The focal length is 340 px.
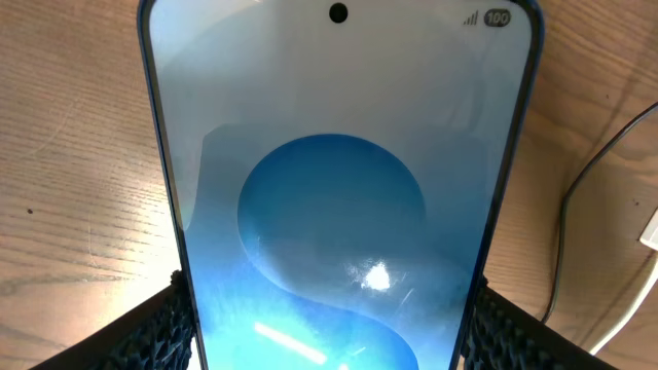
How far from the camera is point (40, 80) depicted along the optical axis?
0.610 ft

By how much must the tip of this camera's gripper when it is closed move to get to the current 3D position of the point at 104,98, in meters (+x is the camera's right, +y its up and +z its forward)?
(-0.133, 0.085, 0.101)

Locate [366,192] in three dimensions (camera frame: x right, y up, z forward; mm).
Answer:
(8, -2, 78)

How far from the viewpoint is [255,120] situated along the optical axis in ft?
0.24

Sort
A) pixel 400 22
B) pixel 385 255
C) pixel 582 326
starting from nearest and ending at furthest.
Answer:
pixel 400 22
pixel 385 255
pixel 582 326

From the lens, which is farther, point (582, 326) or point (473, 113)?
point (582, 326)

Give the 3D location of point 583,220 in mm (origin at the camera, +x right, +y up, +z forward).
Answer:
(253, -35, 332)

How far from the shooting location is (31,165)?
0.20m

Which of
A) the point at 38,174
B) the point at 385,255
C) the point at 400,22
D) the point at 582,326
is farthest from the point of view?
the point at 582,326

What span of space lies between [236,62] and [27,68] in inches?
7.56

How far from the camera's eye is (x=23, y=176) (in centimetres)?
20.0

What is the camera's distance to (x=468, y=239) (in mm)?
83

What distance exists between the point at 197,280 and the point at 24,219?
0.20 meters

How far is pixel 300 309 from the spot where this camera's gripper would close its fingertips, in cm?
1.0

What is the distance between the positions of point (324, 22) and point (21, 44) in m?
0.21

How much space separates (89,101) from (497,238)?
33.5cm

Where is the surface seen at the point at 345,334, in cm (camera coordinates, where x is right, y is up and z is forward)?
(0.4, -4.1, 9.1)

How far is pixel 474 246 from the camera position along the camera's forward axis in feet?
0.27

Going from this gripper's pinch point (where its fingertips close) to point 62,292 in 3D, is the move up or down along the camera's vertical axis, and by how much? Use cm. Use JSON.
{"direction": "down", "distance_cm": 4.1}

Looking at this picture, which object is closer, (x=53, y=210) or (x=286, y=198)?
(x=286, y=198)

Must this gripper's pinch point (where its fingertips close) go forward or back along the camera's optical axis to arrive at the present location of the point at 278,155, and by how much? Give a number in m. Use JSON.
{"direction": "back", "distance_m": 0.020}

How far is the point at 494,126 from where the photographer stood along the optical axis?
7.2 cm

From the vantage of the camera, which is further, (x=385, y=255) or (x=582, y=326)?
(x=582, y=326)

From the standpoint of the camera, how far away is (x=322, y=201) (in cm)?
7.9

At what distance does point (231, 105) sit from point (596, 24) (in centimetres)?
31.6

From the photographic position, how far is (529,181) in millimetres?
297

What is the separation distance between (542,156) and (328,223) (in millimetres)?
283
